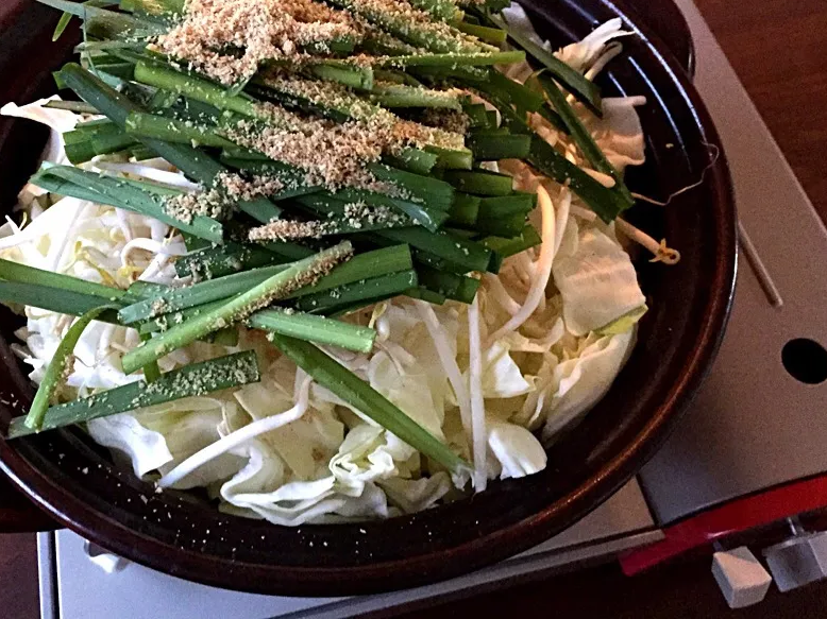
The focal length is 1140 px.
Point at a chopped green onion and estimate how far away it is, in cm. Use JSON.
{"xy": [148, 393], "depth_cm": 31.5}
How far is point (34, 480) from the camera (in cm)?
30.4
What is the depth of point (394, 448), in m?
0.323
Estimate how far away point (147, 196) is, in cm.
32.4
